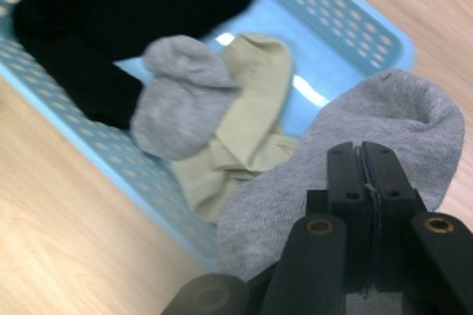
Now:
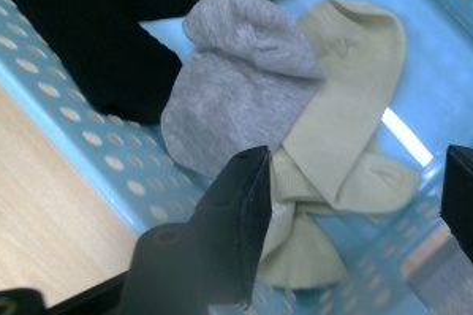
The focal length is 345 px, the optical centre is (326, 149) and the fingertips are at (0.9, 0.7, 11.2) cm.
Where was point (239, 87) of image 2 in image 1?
[183, 98]
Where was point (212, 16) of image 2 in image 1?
[160, 53]
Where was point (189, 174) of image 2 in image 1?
[152, 158]
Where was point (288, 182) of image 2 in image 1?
[219, 157]
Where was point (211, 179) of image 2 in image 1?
[167, 160]
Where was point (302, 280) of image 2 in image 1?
[226, 220]
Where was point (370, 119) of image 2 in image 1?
[272, 111]
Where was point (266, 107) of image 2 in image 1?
[202, 109]
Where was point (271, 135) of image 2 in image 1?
[205, 127]
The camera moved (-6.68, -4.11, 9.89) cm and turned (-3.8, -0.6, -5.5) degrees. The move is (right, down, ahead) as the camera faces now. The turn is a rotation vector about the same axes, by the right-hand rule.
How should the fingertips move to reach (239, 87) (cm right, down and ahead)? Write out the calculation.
Match in image 1: (183, 98)
Lens distortion: small
Without the rotation = (183, 98) rotated by (3.8, 0.6, 5.5) degrees = (192, 61)
Parallax in x = 192 - 239 = -47 px
Pixels from centre = 192 - 326 = -134 px
Depth = (focal length · move right - pixels from centre · move ahead) / parallax = (345 · (-6.68) - (-134) · 9.89) / (-47) = (-2304.6 - (-1325.26)) / (-47) = -979.34 / (-47) = 20.8 cm
Right of the camera = (x - centre x) · depth / focal length = (239 - 326) · 20.8 / 345 = -5.2 cm
Down from the camera = (y - centre y) · depth / focal length = (87 - 149) · 20.8 / 345 = -3.7 cm
Offset = (right, down, depth) - fingertips = (-5.2, -3.7, 20.8) - (0.9, 0.7, 11.2) = (-6.1, -4.4, 9.6) cm
Between the fingers? no
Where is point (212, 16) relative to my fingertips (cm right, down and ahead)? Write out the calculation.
Match in image 1: (160, 53)
Lens distortion: small
Without the rotation = (160, 53) rotated by (3.8, 0.6, 5.5) degrees = (172, 13)
Parallax in x = 172 - 212 = -40 px
Pixels from centre = 172 - 326 = -154 px
Depth = (focal length · move right - pixels from centre · move ahead) / parallax = (345 · (-6.68) - (-154) · 9.89) / (-40) = (-2304.6 - (-1523.06)) / (-40) = -781.54 / (-40) = 19.5 cm
Right of the camera = (x - centre x) · depth / focal length = (212 - 326) · 19.5 / 345 = -6.4 cm
Down from the camera = (y - centre y) · depth / focal length = (16 - 149) · 19.5 / 345 = -7.5 cm
Offset = (right, down, depth) - fingertips = (-6.4, -7.5, 19.5) - (0.9, 0.7, 11.2) = (-7.3, -8.2, 8.3) cm
Between the fingers? no
